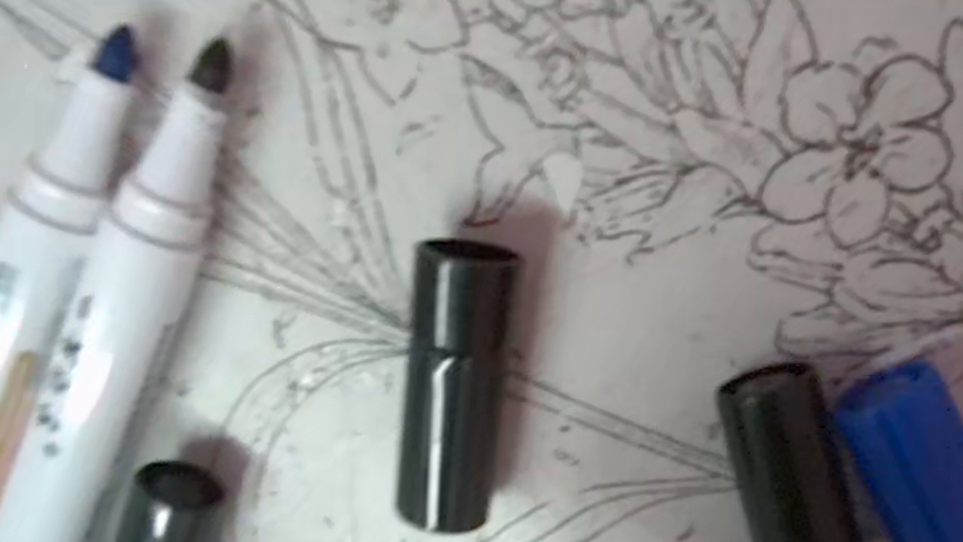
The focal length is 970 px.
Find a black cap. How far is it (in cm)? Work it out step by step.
Pixel: (770, 404)
Endpoints: (750, 533), (852, 505)
Span in pixels = √((852 − 750)² + (533 − 505)²) = 106 px
Physical span ≈ 1.2 cm
Depth = focal length × physical span / span in pixels = 970 × 1.2 / 106 = 11.0 cm
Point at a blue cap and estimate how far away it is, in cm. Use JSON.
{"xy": [914, 451], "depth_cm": 11.2}
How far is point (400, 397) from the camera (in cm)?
13.5
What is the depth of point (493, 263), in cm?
11.8
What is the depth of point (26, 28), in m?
0.134
